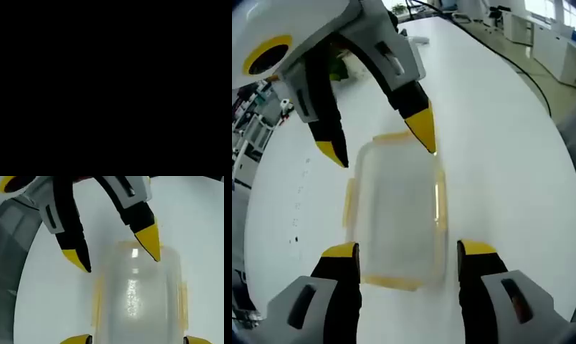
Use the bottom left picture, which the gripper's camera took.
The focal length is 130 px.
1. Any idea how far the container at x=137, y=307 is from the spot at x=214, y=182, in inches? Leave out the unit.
25.0
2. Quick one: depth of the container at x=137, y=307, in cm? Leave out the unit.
21.0
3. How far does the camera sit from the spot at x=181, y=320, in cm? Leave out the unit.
18.2
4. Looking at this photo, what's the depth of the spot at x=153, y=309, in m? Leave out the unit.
0.202
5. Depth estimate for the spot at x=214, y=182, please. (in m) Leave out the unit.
0.375
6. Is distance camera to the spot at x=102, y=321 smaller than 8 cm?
no
